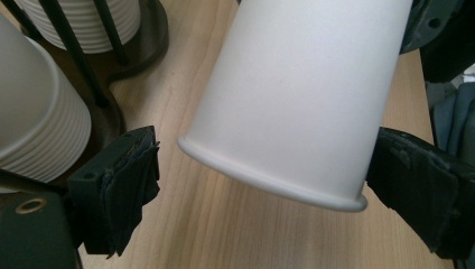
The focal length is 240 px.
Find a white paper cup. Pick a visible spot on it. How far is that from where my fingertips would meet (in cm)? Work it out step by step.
Where the fingertips would meet: at (259, 138), depth ≈ 11.2 cm
White paper cup: at (282, 131), depth ≈ 5.8 cm
Ahead = object depth - fingertip depth = 5.8 - 11.2 = -5.4 cm
Right of the fingertips ≈ 0.1 cm
Down from the fingertips ≈ -0.3 cm
Straight-line distance = sqrt(ahead^2 + right^2 + down^2) = sqrt((-5.4)^2 + 0.1^2 + (-0.3)^2) = 5.4 cm
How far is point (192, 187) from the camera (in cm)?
17.4
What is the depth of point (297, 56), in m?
0.061
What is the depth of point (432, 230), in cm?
6.4
